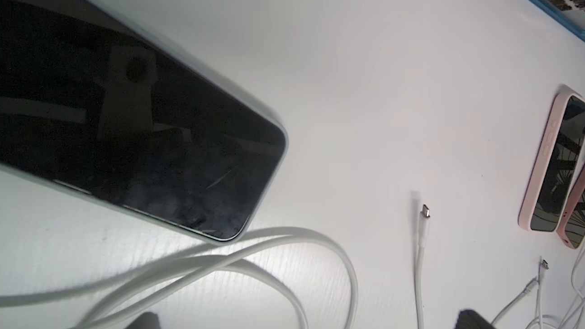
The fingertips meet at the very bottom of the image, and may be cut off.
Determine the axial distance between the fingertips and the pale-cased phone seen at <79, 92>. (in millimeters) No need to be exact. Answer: 63 mm
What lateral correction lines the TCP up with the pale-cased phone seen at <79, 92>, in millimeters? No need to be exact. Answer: Left by 96 mm
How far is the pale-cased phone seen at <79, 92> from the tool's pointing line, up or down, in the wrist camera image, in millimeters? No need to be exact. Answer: Up by 50 mm
